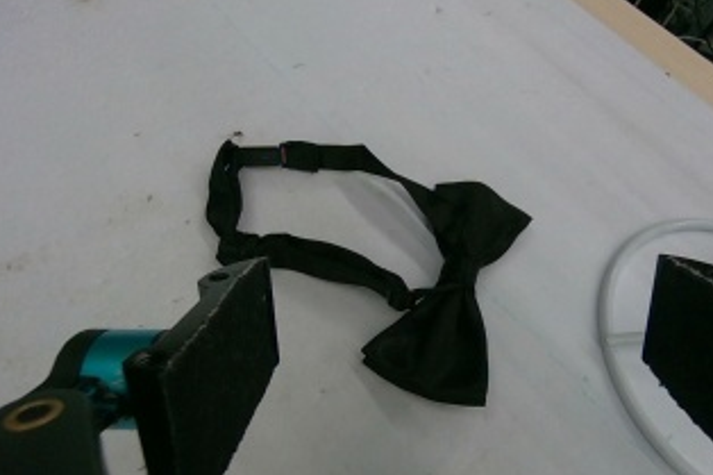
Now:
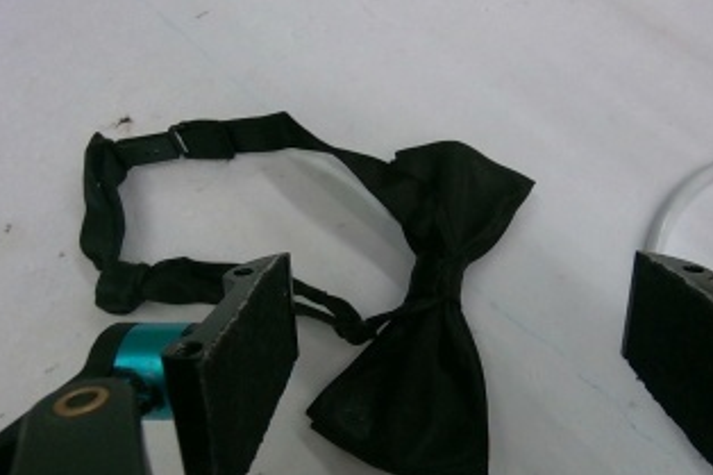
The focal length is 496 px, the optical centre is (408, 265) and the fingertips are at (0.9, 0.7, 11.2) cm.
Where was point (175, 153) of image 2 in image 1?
[277, 162]
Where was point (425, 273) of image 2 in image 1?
[453, 266]
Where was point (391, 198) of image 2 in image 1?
[434, 214]
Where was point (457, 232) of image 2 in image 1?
[477, 243]
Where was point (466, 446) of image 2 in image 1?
[475, 381]
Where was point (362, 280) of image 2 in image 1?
[403, 269]
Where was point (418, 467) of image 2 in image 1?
[437, 392]
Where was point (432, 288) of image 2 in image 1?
[458, 276]
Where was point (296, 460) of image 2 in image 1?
[349, 384]
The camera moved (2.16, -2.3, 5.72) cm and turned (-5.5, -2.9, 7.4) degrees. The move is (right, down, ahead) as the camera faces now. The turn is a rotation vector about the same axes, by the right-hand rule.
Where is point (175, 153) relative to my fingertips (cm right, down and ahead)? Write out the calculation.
In image 1: (277, 162)
Lens distortion: small
With the camera's turn undone = (277, 162) rotated by (5.5, 2.9, -7.4) degrees = (285, 129)
Parallax in x = 285 - 175 = 110 px
Pixels from centre = 285 - 408 = -123 px
Depth = (focal length · move right - pixels from centre · move ahead) / parallax = (496 · 2.16 - (-123) · 5.72) / 110 = (1071.36 - (-703.56)) / 110 = 1774.92 / 110 = 16.1 cm
Right of the camera = (x - centre x) · depth / focal length = (175 - 408) · 16.1 / 496 = -7.6 cm
Down from the camera = (y - centre y) · depth / focal length = (153 - 265) · 16.1 / 496 = -3.6 cm
Offset = (right, down, depth) - fingertips = (-7.6, -3.6, 16.1) - (0.9, 0.7, 11.2) = (-8.5, -4.3, 4.9) cm
Would closing now pinch that exact spot? no
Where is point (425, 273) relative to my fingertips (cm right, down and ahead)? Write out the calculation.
In image 1: (453, 266)
Lens distortion: small
With the camera's turn undone = (453, 266) rotated by (5.5, 2.9, -7.4) degrees = (475, 211)
Parallax in y = 211 - 273 = -62 px
Pixels from centre = 211 - 265 = -54 px
Depth = (focal length · move down - pixels from centre · move ahead) / parallax = (496 · (-2.3) - (-54) · 5.72) / (-62) = (-1140.8 - (-308.88)) / (-62) = -831.92 / (-62) = 13.4 cm
Right of the camera = (x - centre x) · depth / focal length = (425 - 408) · 13.4 / 496 = 0.5 cm
Down from the camera = (y - centre y) · depth / focal length = (273 - 265) · 13.4 / 496 = 0.2 cm
Offset = (right, down, depth) - fingertips = (0.5, 0.2, 13.4) - (0.9, 0.7, 11.2) = (-0.4, -0.5, 2.2) cm
Would closing now pinch that exact spot? no
